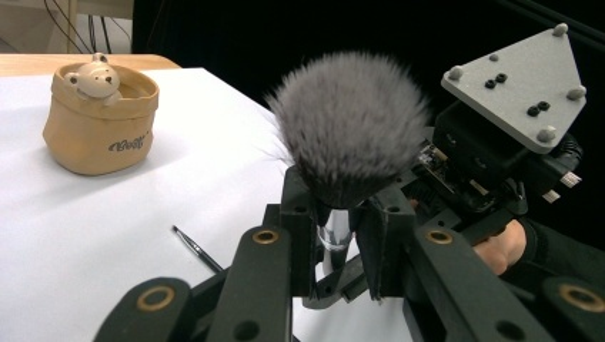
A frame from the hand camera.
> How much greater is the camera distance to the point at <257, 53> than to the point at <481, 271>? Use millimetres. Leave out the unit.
1039
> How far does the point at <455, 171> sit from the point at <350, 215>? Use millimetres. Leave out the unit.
113
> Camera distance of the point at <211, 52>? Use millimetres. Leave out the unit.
1183
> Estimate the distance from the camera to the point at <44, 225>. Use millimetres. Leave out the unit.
220
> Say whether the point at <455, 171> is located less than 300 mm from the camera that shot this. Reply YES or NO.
YES
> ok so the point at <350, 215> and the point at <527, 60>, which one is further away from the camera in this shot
point at <527, 60>
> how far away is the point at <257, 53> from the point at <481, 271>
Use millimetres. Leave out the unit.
1144
